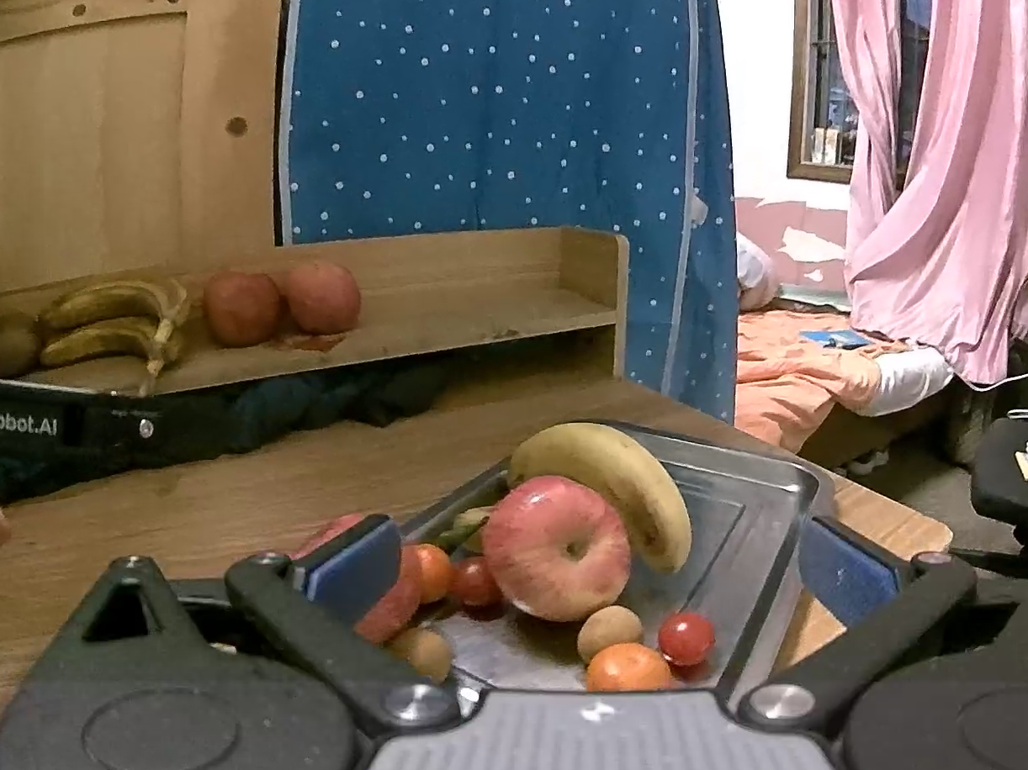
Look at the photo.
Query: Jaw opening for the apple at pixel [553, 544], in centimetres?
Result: 6.3 centimetres
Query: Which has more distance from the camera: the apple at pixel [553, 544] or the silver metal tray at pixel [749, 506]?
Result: the silver metal tray
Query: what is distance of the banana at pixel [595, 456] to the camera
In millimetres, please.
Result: 327 millimetres
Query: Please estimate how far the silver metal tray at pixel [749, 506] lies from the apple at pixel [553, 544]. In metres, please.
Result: 0.171 metres
